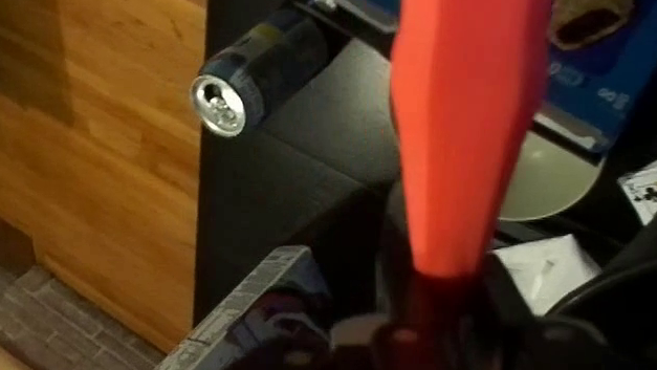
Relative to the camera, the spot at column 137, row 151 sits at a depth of 254.5 cm.
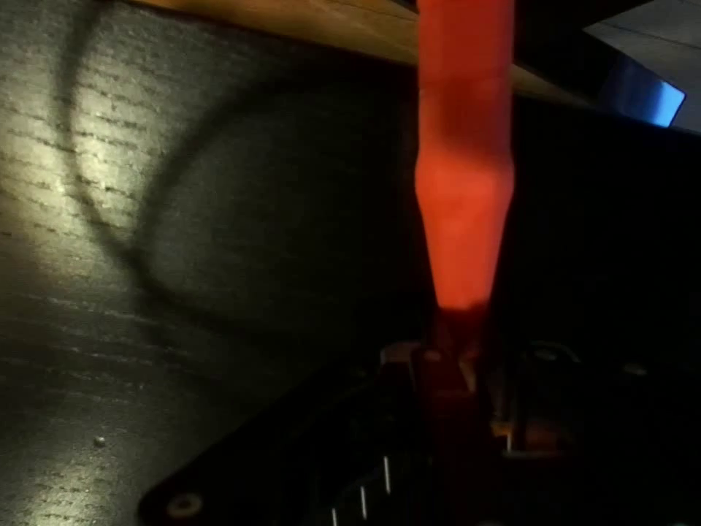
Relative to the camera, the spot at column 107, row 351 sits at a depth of 17.0 cm.
